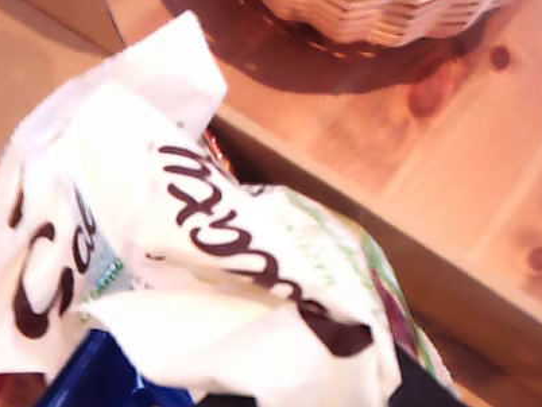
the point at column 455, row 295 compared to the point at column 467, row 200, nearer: The point at column 455, row 295
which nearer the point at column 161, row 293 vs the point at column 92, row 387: The point at column 161, row 293
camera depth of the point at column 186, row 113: 0.180 m
